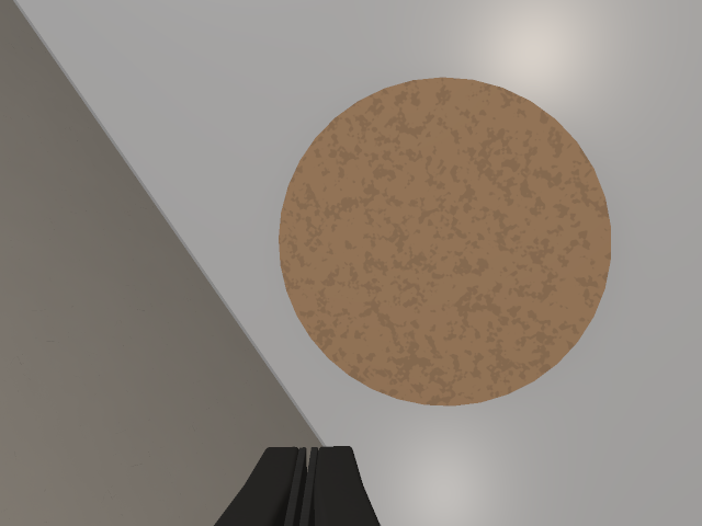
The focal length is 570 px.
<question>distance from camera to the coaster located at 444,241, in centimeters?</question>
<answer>14.7</answer>
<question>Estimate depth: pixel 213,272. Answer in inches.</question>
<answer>6.6</answer>
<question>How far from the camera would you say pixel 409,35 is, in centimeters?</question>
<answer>14.6</answer>
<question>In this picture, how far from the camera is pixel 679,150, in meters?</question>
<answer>0.134</answer>
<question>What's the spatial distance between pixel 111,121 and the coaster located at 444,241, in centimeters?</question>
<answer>10.5</answer>
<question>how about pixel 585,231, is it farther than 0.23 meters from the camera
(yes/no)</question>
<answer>no</answer>
